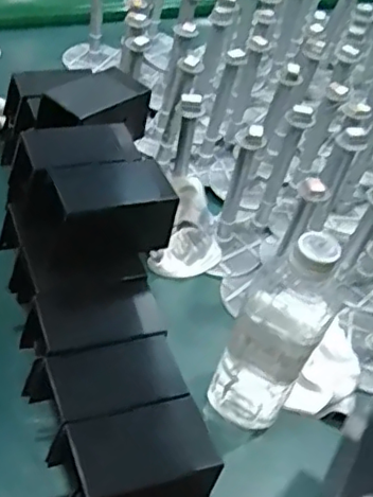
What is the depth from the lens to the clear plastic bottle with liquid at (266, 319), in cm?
49.2
